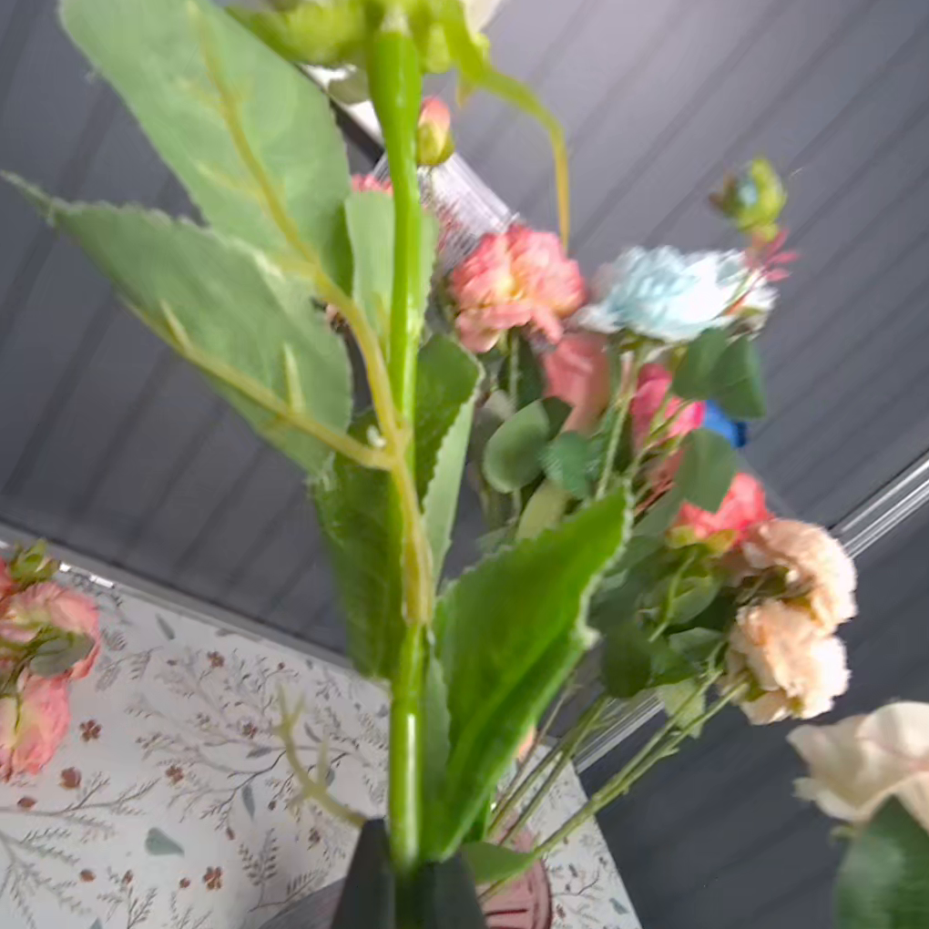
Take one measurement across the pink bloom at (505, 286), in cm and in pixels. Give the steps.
Real span ≈ 6.7 cm
Endpoints: (452, 294), (581, 277)
Apparent span = √((581 - 452)² + (294 - 277)²) = 130 px
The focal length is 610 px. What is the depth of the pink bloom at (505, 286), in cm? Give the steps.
Depth = focal length × real span / apparent span = 610 × 6.7 / 130 = 31.4 cm
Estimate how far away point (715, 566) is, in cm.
41.7
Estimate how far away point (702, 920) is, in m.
0.792
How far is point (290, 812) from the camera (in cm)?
54.9
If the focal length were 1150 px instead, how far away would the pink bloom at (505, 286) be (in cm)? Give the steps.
Depth = focal length × real span / apparent span = 1150 × 6.7 / 130 = 59.3 cm
